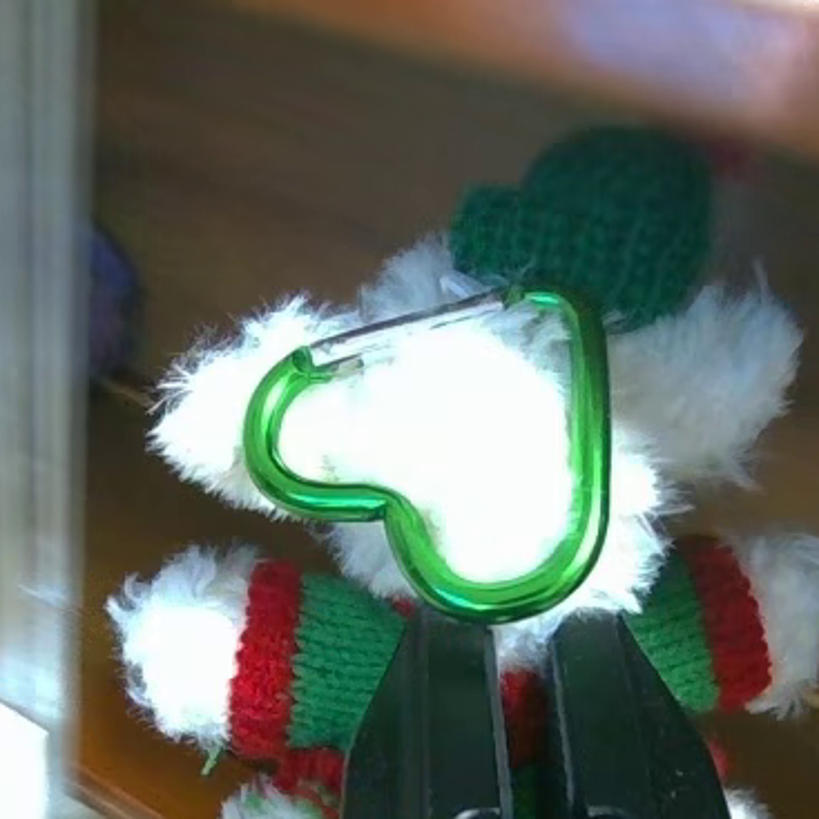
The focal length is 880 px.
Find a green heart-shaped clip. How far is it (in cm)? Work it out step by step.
Pixel: (478, 601)
Opposite edges: (247, 466), (610, 451)
Size in pixels = √((610 − 247)² + (466 − 451)²) = 363 px
True size ≈ 4.0 cm
Depth = focal length × true size ÷ size in pixels = 880 × 4.0 ÷ 363 = 9.7 cm
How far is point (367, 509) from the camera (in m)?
0.097
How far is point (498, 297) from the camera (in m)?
0.095
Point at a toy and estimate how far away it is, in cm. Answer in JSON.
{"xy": [255, 659], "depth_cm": 10.0}
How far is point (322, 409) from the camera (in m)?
0.098
